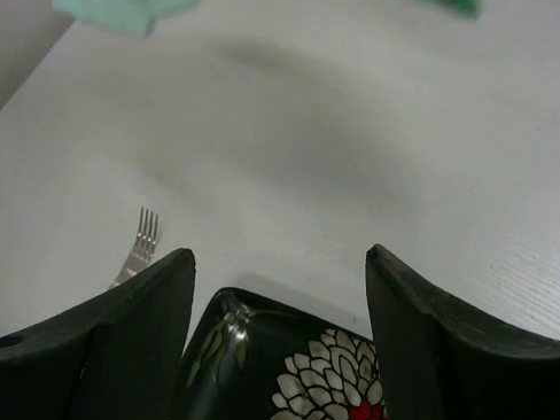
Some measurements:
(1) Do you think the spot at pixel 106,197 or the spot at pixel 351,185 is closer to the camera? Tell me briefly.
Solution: The spot at pixel 351,185.
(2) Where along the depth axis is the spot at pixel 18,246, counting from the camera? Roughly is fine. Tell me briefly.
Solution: It's 480 mm away.
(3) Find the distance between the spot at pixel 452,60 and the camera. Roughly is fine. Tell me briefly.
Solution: Roughly 386 mm from the viewpoint.
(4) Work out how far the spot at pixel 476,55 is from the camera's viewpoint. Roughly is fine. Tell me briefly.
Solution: Approximately 379 mm.
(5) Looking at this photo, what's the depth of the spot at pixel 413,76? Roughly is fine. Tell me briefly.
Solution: Roughly 394 mm.
